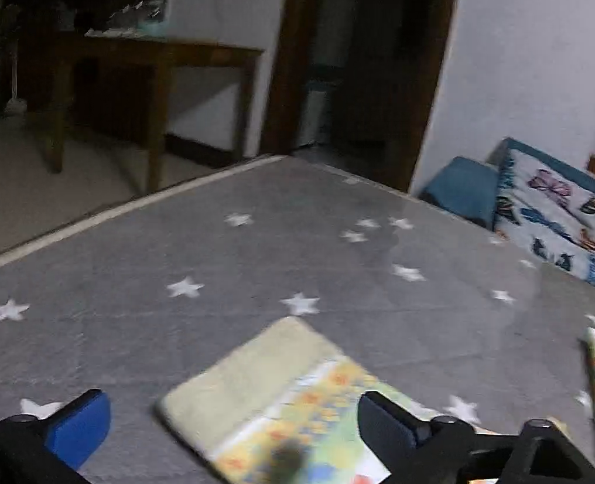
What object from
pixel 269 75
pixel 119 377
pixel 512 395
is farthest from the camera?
pixel 269 75

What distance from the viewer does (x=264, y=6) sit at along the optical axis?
2.041 m

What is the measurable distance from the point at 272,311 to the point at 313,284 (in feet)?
0.158

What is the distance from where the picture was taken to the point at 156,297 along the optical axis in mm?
244

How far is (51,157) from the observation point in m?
2.142

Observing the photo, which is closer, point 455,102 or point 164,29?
point 455,102

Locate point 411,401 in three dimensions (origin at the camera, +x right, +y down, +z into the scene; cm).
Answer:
(6.2, 8.1, 21.3)

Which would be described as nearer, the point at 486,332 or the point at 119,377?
the point at 119,377

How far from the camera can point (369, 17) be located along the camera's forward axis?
3295 mm

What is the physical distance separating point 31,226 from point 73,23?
2742 millimetres

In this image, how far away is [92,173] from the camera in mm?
2145

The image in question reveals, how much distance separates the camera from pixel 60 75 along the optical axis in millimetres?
1829

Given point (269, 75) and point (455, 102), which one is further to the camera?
point (269, 75)

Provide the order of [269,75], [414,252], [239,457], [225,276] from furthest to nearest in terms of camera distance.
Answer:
[269,75] → [414,252] → [225,276] → [239,457]

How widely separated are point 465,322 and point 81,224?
0.979 feet

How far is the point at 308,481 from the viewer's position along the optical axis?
15.0cm

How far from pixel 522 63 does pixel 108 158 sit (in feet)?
7.386

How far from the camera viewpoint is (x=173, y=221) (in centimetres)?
33.8

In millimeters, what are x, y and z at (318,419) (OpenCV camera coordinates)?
(11, 78, 181)

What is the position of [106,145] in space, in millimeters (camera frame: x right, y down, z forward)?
(-1225, -661, 2616)

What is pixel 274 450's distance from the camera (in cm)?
16.1

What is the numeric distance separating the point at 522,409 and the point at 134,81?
9.452ft

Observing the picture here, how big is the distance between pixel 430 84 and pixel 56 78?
5.875 ft
